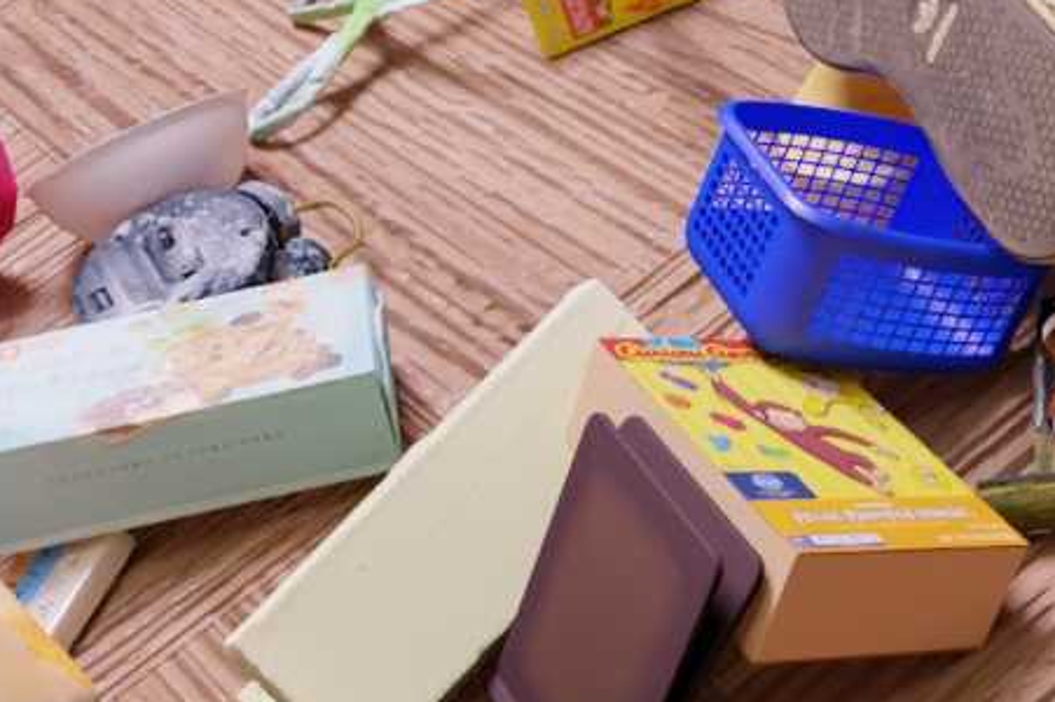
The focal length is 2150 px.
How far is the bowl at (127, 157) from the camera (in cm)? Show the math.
Endpoints: (40, 212), (249, 127)
Physical size ≈ 10.0 cm
Size in pixels = √((249 − 40)² + (212 − 127)²) = 226 px
Depth = focal length × physical size / size in pixels = 2150 × 10.0 / 226 = 95.1 cm
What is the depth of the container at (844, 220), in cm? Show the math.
Endpoints: (701, 268), (1047, 268)
Physical size ≈ 12.0 cm
Size in pixels = 1047 − 701 = 346 px
Depth = focal length × physical size / size in pixels = 2150 × 12.0 / 346 = 74.6 cm
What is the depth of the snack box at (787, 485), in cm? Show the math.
Endpoints: (609, 336), (947, 651)
Physical size ≈ 14.8 cm
Size in pixels = √((947 − 609)² + (651 − 336)²) = 462 px
Depth = focal length × physical size / size in pixels = 2150 × 14.8 / 462 = 68.9 cm
